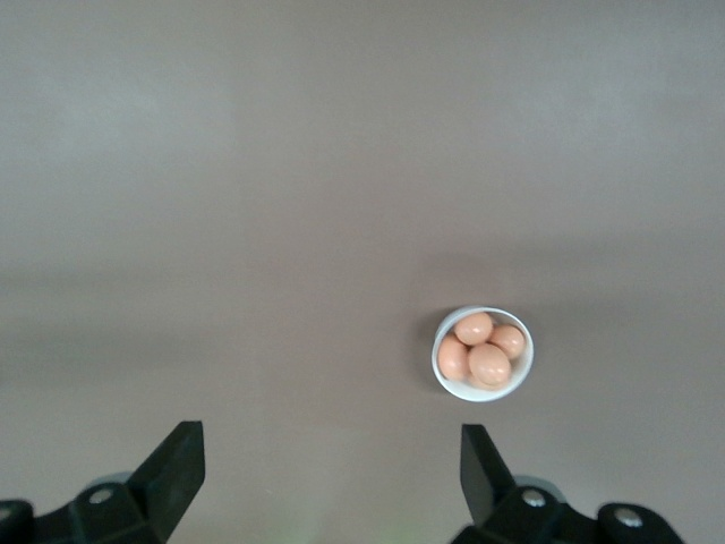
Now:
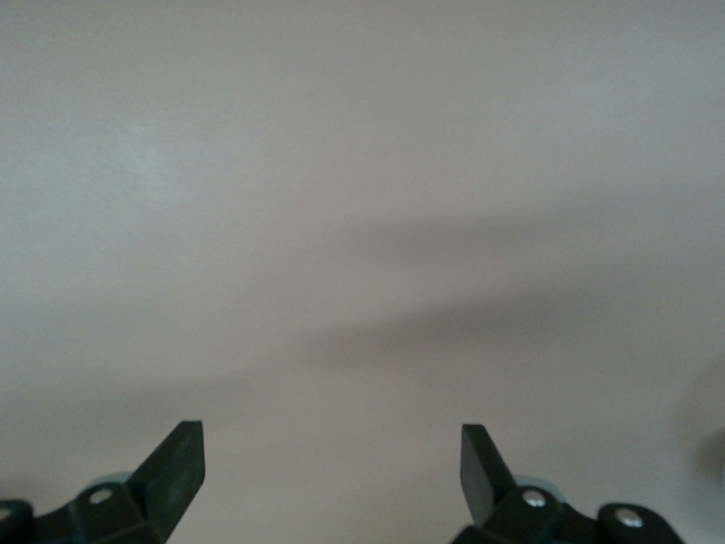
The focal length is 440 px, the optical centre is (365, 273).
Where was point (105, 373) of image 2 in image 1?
[7, 211]
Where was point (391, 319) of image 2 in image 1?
[201, 201]
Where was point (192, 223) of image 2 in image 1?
[71, 117]
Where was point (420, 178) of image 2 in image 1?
[224, 108]
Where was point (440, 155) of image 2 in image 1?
[238, 94]
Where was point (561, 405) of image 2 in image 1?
[316, 279]
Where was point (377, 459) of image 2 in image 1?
[188, 298]
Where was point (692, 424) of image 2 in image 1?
[408, 308]
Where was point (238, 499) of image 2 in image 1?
[93, 312]
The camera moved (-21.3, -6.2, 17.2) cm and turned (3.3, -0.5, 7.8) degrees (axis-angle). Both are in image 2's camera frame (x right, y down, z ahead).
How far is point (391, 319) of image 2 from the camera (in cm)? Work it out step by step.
Same point in image 1: (201, 201)
Lens distortion: small
Without the rotation = (201, 201) rotated by (-3.3, 0.5, -7.8) degrees = (200, 249)
Disparity in x = 200 - 391 = -191 px
Pixels from centre = 200 - 365 = -165 px
Depth = (focal length * move right - pixels from centre * move ahead) / disparity = (440 * (-21.3) - (-165) * 17.2) / (-191) = (-9372 - (-2838)) / (-191) = -6534 / (-191) = 34.2 cm
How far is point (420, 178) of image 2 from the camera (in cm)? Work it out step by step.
Same point in image 1: (224, 108)
Lens distortion: small
Without the rotation = (224, 108) rotated by (-3.3, 0.5, -7.8) degrees = (212, 156)
Disparity in x = 212 - 420 = -208 px
Pixels from centre = 212 - 365 = -153 px
Depth = (focal length * move right - pixels from centre * move ahead) / disparity = (440 * (-21.3) - (-153) * 17.2) / (-208) = (-9372 - (-2631.6)) / (-208) = -6740.4 / (-208) = 32.4 cm
